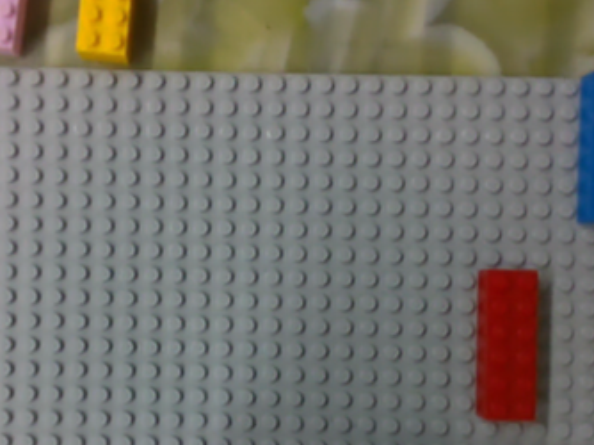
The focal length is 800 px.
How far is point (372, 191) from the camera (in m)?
0.262
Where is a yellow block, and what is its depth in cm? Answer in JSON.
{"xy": [100, 22], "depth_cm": 25.3}
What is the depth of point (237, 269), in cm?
26.1
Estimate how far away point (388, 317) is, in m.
0.261
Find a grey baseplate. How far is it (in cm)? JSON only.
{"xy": [40, 283], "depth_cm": 26.0}
